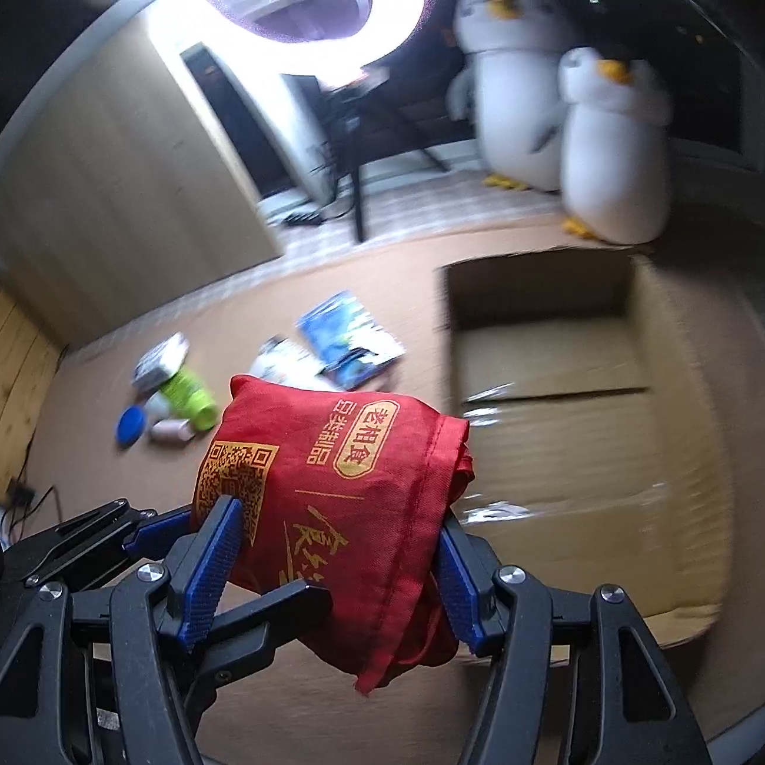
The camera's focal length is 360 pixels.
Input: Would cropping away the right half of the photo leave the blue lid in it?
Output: Yes
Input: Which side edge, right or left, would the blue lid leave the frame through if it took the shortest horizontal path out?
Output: Left
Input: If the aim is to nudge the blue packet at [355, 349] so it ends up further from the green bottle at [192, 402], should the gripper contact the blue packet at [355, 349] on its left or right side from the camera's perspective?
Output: Left
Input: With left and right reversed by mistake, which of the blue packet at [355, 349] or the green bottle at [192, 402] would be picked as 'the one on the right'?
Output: The green bottle
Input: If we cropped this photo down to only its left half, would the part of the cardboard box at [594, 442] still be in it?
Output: No
